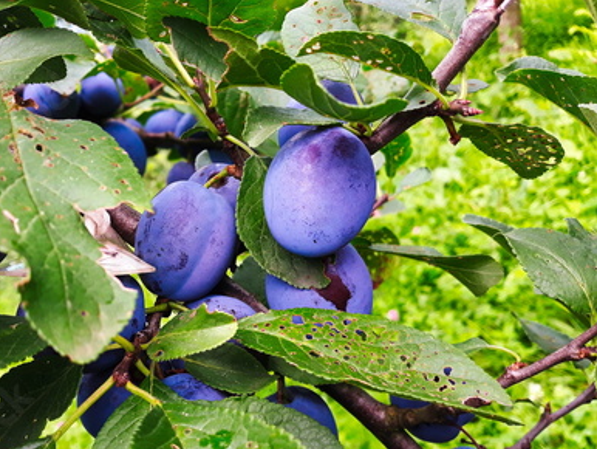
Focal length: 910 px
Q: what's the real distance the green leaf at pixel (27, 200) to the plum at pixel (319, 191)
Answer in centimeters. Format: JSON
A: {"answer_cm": 11.1}
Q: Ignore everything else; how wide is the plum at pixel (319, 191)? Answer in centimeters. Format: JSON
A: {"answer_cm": 3.6}
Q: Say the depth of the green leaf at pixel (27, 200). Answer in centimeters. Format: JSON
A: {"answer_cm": 21.5}
